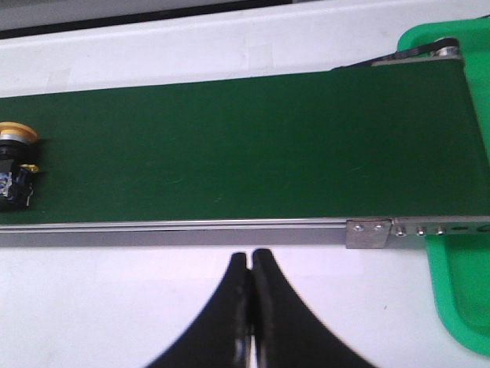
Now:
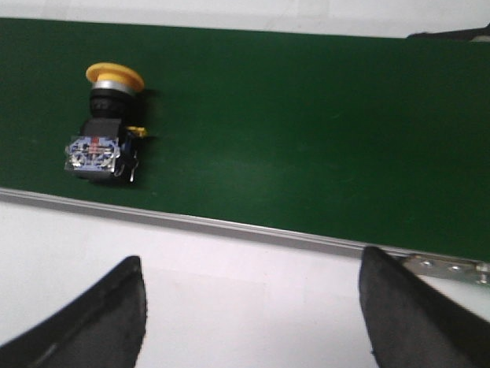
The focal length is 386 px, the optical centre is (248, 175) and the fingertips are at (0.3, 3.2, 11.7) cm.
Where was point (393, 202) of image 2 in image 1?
[327, 185]
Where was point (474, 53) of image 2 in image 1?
[370, 73]
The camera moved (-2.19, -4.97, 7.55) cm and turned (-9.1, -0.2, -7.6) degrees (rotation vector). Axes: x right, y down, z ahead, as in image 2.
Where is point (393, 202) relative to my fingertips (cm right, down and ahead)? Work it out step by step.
Same point in image 1: (327, 185)
Lens distortion: small
With the camera's turn undone = (327, 185) rotated by (9.1, 0.2, 7.6) degrees = (331, 134)
Shift in y = 134 − 202 = -68 px
Pixels from centre = 134 − 175 = -41 px
Depth = (focal length × move down − pixels from centre × move ahead) / shift = (386 × (-4.97) − (-41) × 7.55) / (-68) = (-1918.42 − (-309.55)) / (-68) = -1608.87 / (-68) = 23.7 cm
Right of the camera = (x − centre x) × depth / focal length = (393 − 248) × 23.7 / 386 = 8.9 cm
Down from the camera = (y − centre y) × depth / focal length = (202 − 175) × 23.7 / 386 = 1.7 cm
Offset = (right, down, depth) − fingertips = (8.9, 1.7, 23.7) − (0.3, 3.2, 11.7) = (8.6, -1.5, 12.0) cm
Between the fingers? no
